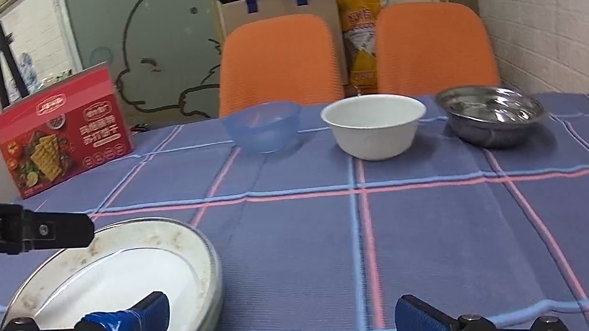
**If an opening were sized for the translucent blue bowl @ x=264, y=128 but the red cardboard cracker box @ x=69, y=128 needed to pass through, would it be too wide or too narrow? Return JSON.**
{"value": "too narrow"}

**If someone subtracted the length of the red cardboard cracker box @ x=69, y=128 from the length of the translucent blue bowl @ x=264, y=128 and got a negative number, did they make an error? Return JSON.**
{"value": "no"}

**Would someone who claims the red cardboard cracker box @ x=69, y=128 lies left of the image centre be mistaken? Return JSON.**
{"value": "no"}

